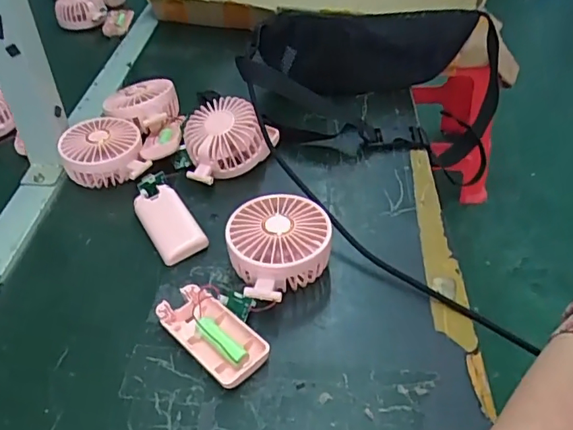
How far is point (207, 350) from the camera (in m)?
0.385
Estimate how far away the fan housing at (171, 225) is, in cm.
48.9
